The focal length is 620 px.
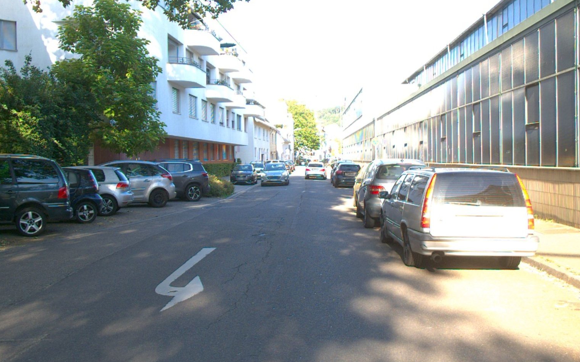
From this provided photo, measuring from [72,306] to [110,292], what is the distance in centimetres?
74

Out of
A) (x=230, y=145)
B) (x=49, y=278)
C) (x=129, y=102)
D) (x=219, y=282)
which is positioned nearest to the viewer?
(x=219, y=282)

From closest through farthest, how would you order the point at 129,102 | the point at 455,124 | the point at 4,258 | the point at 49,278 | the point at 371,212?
the point at 49,278 < the point at 4,258 < the point at 371,212 < the point at 455,124 < the point at 129,102

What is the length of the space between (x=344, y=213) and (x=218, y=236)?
6.11 metres

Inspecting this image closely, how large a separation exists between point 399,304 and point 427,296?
1.89ft

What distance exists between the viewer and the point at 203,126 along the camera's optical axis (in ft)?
155

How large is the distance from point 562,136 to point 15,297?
11.1 meters

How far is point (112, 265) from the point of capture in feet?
30.5

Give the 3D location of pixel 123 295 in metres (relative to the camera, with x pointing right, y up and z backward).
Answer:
(-1.91, -1.25, -7.16)

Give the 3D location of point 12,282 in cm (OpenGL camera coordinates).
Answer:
(-370, -129, -830)

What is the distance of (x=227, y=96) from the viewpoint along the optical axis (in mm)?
49689

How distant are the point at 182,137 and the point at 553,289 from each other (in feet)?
129

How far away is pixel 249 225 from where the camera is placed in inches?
569

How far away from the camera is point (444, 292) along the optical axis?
23.8 feet

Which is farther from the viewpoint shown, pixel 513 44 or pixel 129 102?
pixel 129 102

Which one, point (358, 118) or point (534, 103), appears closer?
point (534, 103)

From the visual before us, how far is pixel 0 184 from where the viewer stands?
13615 mm

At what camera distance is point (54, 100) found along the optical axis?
25797mm

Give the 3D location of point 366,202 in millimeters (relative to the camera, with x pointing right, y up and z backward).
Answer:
(1837, -479, -14827)

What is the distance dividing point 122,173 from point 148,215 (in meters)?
1.82

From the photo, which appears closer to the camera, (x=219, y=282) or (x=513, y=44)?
(x=219, y=282)

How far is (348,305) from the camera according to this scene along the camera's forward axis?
6544 mm

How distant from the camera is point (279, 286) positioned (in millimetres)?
7266
